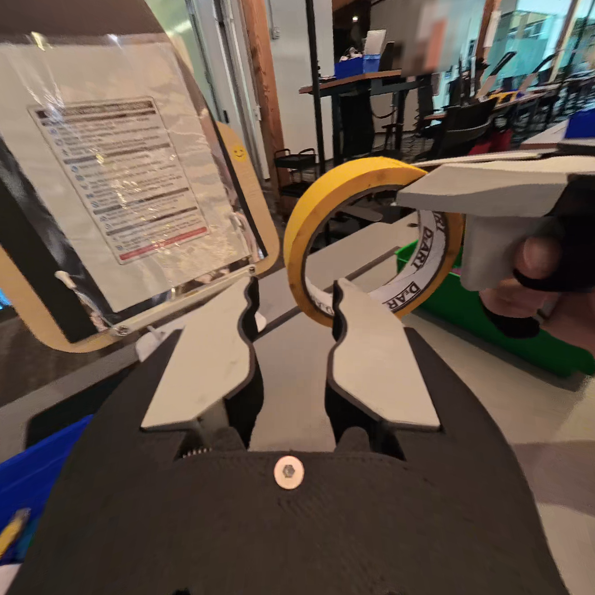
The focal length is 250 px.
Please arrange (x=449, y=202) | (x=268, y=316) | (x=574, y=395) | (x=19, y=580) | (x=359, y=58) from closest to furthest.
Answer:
(x=19, y=580) < (x=449, y=202) < (x=574, y=395) < (x=268, y=316) < (x=359, y=58)

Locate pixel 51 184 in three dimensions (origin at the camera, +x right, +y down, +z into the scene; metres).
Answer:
(-0.273, -0.125, 0.278)

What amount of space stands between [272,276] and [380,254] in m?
0.294

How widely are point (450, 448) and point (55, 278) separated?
0.394 metres

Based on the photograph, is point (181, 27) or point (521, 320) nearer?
point (521, 320)

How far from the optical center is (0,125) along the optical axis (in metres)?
0.251

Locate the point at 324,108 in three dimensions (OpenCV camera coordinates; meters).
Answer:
(0.535, -3.749, 4.999)

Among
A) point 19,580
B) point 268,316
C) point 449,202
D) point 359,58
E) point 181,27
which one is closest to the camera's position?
point 19,580

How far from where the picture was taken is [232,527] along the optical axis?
1.67 inches

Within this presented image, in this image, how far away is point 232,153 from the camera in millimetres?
387

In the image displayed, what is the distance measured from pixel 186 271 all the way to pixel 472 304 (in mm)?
432

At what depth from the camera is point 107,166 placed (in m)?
0.303

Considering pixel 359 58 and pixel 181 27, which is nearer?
pixel 359 58

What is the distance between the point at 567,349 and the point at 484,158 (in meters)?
0.329

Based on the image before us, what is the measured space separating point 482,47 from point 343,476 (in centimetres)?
702.1

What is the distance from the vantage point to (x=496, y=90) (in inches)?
159.13

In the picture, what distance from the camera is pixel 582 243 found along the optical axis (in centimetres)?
10.3

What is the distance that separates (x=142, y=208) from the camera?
0.328m

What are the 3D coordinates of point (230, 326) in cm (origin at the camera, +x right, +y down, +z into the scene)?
(-2.5, 1.1, 9.2)

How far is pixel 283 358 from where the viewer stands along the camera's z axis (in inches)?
16.81

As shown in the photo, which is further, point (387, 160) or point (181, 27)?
point (181, 27)

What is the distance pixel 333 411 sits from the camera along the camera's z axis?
0.076 meters

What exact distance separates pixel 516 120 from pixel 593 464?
6.392 m
